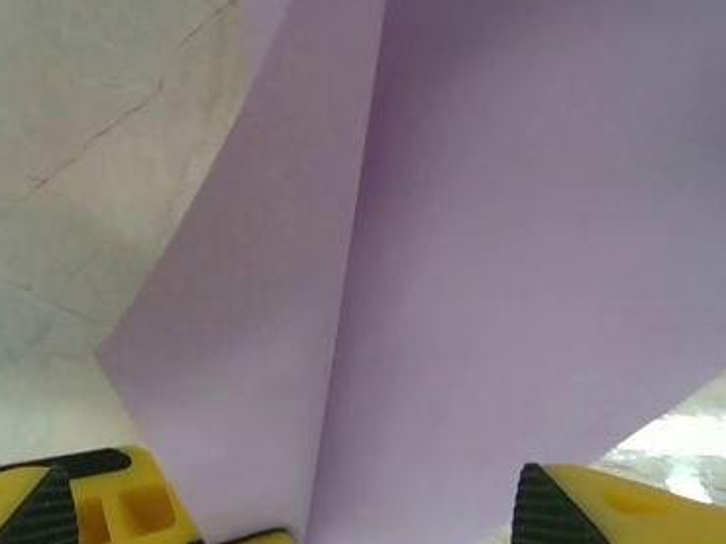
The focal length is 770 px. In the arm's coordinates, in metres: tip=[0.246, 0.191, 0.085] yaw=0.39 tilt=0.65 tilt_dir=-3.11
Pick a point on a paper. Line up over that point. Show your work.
Paper: at (536, 246)
Where the gripper would land: (514, 314)
Error right in the picture: about 0.004 m
Error up in the picture: about 0.015 m
Picture right, in the arm's axes = (cos(yaw), sin(yaw)) = (cos(0.39), sin(0.39)) = (0.925, 0.380)
Picture up, in the arm's axes = (-sin(yaw), cos(yaw)) = (-0.380, 0.925)
Move = error right * picture right + error up * picture up = 0.004 * (0.925, 0.380) + 0.015 * (-0.380, 0.925) = (-0.002, 0.015) m
Target = tip + move = (0.246, 0.191) + (-0.002, 0.015) = (0.244, 0.206) m
Distance to move = sqrt((-0.002)^2 + 0.015^2) = 0.015 m
Already lined up (within 0.02 m)? 0.015 < 0.02, so yes
